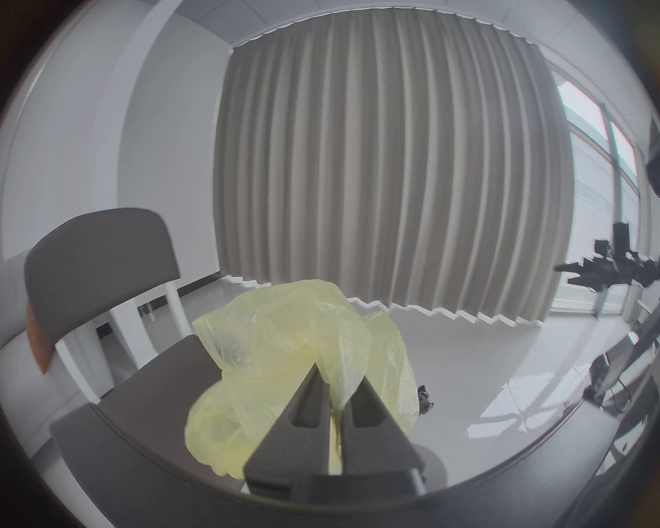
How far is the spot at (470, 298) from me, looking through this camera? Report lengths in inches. 47.1 in
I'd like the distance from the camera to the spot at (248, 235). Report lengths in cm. 160.8 cm
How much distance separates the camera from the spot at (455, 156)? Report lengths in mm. 922 mm
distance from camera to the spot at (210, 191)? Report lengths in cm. 161.3 cm
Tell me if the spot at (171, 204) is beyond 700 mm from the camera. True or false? True
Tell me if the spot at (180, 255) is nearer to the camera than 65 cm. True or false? False
